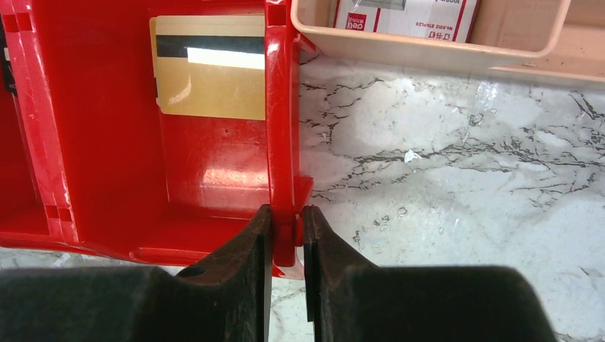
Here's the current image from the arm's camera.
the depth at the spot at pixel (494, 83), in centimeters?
17.7
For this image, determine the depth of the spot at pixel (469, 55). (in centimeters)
12.5
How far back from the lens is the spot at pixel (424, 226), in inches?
8.1
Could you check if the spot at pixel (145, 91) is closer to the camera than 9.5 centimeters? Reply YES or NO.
NO
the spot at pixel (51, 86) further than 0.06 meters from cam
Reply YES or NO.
YES
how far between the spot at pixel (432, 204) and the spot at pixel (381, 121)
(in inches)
2.5
